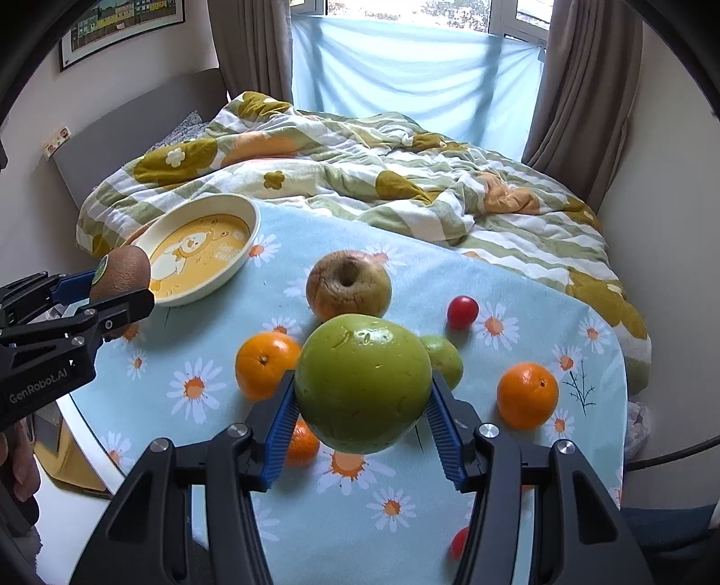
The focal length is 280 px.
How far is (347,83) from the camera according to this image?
114.3 centimetres

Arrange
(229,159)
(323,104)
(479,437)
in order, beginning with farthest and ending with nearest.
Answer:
(323,104) > (229,159) > (479,437)

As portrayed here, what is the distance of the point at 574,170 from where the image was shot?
2.933 ft

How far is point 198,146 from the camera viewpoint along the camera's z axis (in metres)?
0.717

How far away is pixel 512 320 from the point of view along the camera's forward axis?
268mm

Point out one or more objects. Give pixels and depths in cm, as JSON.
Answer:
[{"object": "big apple", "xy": [363, 383], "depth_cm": 8.8}, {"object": "blanket", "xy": [360, 180], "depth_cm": 69.8}]

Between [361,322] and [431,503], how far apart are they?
0.168m

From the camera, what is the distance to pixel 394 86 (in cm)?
108.6

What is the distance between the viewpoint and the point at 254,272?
0.302 m

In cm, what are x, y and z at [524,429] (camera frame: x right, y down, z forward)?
(13.7, 10.2, 18.4)

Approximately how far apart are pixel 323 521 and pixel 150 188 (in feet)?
3.488

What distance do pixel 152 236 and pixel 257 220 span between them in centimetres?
18.1

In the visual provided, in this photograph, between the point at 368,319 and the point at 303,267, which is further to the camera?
the point at 303,267

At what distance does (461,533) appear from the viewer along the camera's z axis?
0.465 ft

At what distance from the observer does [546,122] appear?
821mm

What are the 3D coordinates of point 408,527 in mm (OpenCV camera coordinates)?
(36, 165, 158)

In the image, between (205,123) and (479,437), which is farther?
(205,123)
